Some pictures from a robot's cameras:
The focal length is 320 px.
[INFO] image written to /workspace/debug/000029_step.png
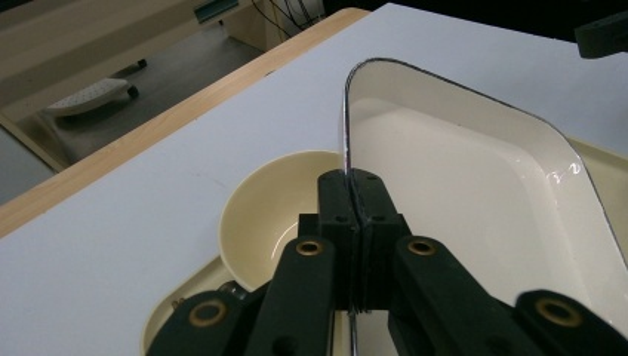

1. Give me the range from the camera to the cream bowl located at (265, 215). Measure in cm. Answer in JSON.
{"answer_cm": 26.8}
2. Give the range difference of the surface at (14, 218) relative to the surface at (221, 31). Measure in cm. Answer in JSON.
{"answer_cm": -166.8}
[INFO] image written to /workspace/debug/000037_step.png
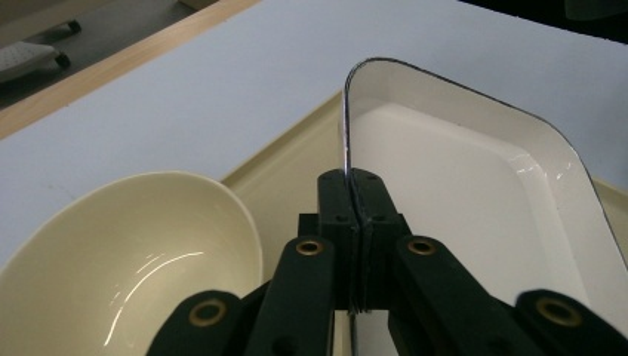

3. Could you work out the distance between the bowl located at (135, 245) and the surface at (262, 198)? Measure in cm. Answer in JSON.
{"answer_cm": 8.6}
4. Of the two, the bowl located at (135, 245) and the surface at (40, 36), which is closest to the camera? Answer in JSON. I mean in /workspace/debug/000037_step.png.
{"answer": "bowl located at (135, 245)"}
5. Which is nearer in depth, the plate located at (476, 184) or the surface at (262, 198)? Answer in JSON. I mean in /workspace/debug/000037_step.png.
{"answer": "plate located at (476, 184)"}
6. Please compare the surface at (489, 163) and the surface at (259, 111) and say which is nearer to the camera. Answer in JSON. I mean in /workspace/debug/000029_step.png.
{"answer": "surface at (489, 163)"}
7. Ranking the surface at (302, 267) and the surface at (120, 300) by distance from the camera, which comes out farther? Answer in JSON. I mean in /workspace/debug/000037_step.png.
{"answer": "surface at (120, 300)"}
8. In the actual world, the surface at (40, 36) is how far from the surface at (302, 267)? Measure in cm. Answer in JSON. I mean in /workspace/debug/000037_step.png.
{"answer_cm": 226.0}
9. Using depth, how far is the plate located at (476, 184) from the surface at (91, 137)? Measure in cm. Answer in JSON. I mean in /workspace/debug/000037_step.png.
{"answer_cm": 32.4}
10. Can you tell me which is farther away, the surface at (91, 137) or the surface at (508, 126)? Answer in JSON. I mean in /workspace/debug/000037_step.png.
{"answer": "surface at (91, 137)"}
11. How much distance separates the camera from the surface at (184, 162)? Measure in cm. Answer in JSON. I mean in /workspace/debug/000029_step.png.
{"answer_cm": 37.4}
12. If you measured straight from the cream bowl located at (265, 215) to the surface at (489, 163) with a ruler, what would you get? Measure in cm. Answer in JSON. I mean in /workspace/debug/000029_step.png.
{"answer_cm": 17.1}
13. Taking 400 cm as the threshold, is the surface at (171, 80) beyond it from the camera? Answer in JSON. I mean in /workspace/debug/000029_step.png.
{"answer": false}
